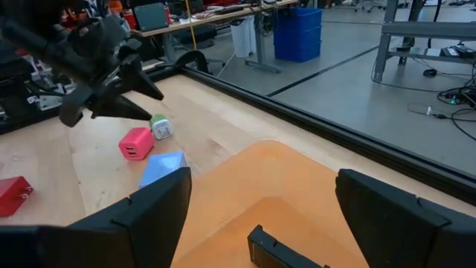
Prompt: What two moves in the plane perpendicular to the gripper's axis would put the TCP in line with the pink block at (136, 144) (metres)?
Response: left 0.156, then down 0.074

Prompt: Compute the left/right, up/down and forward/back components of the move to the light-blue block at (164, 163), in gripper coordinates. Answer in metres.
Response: left 0.103, then down 0.079, then forward 0.167

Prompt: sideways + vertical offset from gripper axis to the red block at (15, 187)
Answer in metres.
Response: left 0.294, then down 0.111

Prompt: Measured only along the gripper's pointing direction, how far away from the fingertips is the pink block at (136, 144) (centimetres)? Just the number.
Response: 21.6

